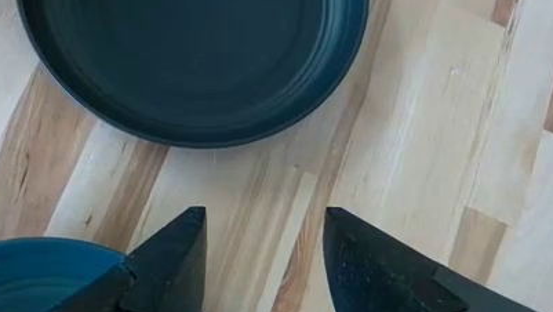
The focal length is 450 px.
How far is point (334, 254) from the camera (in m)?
0.10
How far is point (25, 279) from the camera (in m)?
0.22
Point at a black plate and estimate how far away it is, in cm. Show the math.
Location: (193, 15)
Edge pixels: (24, 23), (366, 23)
Size in the image = 366 - 24 = 342 px
Real size ≈ 18.8 cm
Depth = focal length * real size / size in the image = 450 * 18.8 / 342 = 24.7 cm
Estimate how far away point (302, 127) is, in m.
0.27
